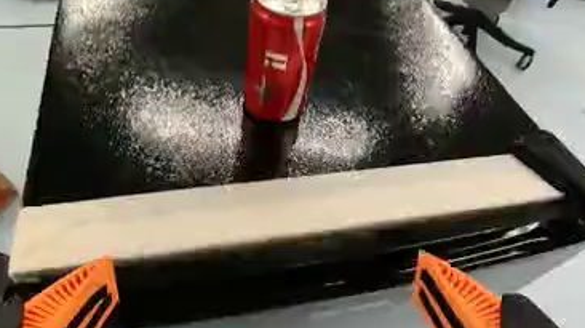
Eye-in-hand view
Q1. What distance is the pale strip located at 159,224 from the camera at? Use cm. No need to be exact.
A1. 27 centimeters

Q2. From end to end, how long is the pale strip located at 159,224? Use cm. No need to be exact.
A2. 42 centimeters

